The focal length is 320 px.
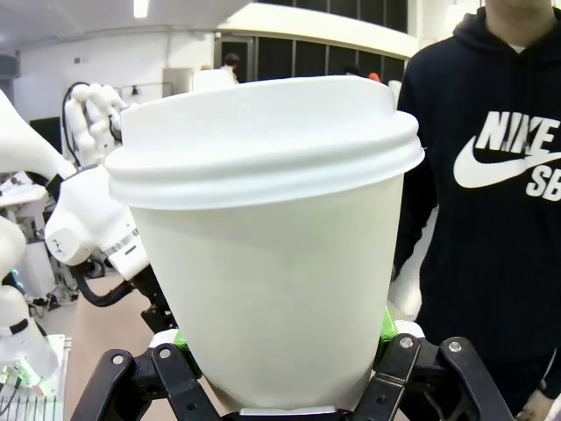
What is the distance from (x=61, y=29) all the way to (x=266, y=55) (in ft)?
13.064

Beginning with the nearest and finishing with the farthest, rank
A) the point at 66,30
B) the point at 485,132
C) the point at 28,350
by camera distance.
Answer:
1. the point at 485,132
2. the point at 28,350
3. the point at 66,30

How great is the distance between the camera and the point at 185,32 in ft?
17.344

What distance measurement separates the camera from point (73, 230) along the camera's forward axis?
418 millimetres

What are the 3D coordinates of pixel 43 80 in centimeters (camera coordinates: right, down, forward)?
(-435.4, -253.7, 429.7)

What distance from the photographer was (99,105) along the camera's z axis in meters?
1.772

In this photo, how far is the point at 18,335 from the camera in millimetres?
543

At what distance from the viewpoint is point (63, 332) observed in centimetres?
162.0

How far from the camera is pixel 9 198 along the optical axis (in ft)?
5.238

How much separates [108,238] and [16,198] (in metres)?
1.921

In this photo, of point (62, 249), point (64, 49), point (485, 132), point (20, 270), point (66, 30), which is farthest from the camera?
point (64, 49)

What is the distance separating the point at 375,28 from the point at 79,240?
7686mm

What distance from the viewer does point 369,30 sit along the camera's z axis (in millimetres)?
6183

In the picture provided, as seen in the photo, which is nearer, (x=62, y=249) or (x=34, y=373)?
(x=62, y=249)

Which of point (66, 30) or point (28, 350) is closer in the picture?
point (28, 350)

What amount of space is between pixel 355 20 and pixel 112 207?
24.020 feet

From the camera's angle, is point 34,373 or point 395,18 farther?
point 395,18

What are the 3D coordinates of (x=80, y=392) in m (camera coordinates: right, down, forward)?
(-0.394, 0.342, 0.473)

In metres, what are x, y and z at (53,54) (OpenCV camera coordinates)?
(-4.305, -3.096, 4.351)

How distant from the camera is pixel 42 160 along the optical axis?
1.551 feet

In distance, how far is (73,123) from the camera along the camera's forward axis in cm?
166.7

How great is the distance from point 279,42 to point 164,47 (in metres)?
2.293

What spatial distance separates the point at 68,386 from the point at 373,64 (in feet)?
25.432
